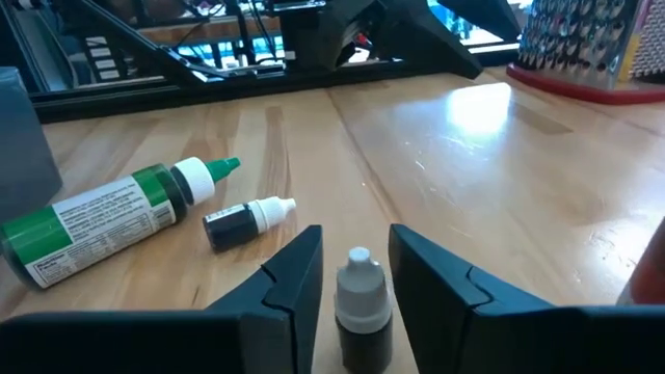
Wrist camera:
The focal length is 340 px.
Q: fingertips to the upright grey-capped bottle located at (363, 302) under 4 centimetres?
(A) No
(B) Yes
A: (B)
